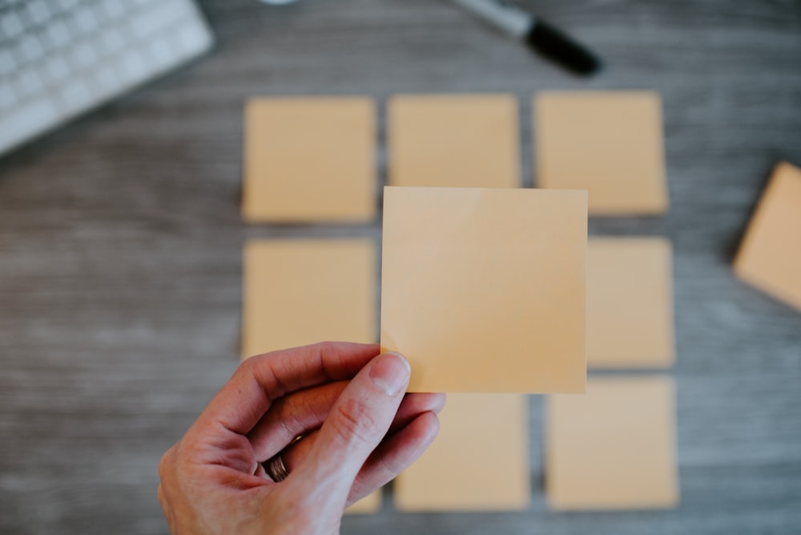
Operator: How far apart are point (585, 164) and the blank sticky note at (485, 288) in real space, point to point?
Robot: 15.0 cm
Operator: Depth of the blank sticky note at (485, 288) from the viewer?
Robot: 25.2 cm
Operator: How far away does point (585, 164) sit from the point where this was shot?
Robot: 36.9 cm
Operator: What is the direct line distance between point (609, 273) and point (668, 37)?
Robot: 13.6 cm
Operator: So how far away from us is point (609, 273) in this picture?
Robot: 36.7 cm
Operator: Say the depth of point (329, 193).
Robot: 37.0 cm
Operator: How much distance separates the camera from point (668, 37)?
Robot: 37.5 cm
